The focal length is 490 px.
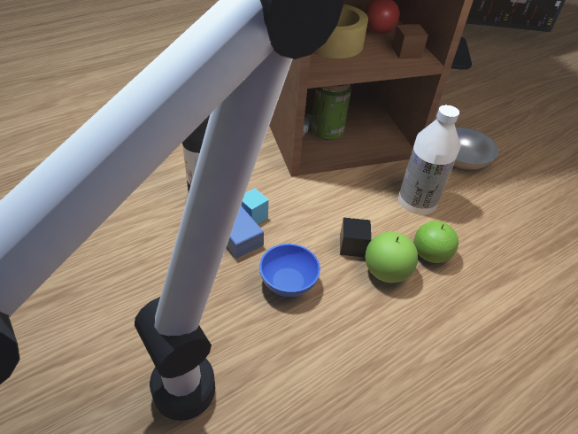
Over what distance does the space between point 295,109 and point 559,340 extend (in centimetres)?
51.9

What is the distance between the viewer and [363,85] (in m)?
1.084

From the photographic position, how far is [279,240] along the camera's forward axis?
0.785m

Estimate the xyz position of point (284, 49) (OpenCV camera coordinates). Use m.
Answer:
(-0.003, -0.107, 0.311)

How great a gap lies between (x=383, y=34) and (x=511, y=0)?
1.565 feet

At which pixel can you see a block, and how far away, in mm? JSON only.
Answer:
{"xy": [256, 205], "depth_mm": 776}

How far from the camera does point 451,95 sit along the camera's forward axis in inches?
44.21

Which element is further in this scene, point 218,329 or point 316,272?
point 316,272

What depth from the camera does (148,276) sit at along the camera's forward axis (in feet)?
2.359

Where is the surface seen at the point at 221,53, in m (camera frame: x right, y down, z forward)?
(-0.039, -0.094, 0.280)

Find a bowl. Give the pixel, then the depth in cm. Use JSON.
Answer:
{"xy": [289, 269], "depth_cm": 74.0}

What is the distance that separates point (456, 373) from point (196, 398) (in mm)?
337

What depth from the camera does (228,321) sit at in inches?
26.60

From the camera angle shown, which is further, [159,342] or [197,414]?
[197,414]

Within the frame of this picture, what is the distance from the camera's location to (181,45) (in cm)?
27.7

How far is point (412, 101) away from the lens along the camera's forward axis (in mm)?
925

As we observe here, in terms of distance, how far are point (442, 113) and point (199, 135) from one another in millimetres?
363

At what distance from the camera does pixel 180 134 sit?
27.6cm

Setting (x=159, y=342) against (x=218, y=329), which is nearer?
(x=159, y=342)

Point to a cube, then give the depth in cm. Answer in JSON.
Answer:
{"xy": [409, 41], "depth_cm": 80.0}
